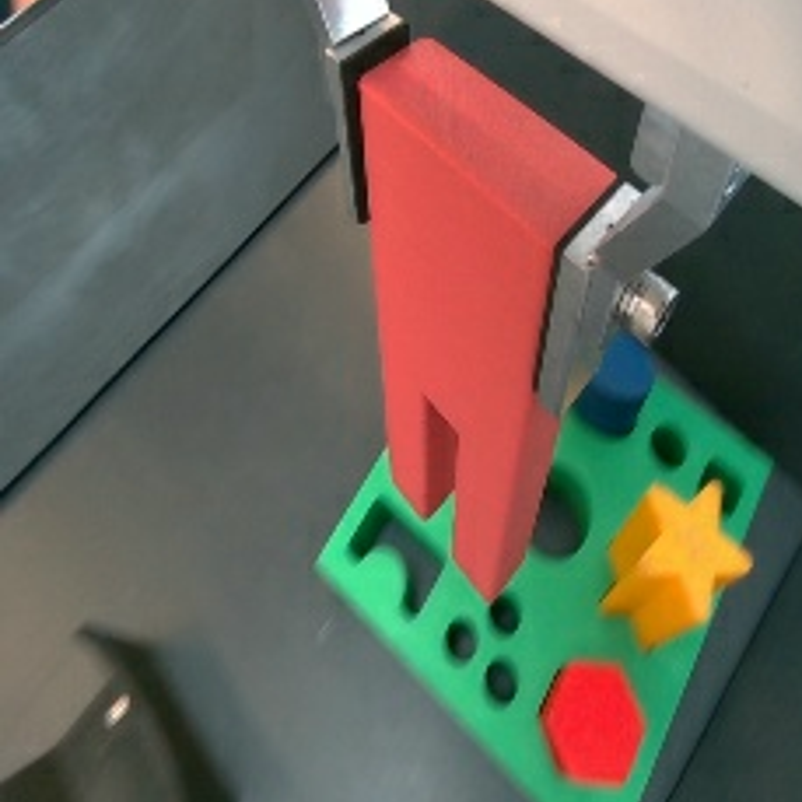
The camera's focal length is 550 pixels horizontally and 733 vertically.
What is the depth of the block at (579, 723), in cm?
29.2
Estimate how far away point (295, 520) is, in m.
0.444
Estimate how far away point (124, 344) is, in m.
0.493
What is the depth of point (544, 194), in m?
0.114
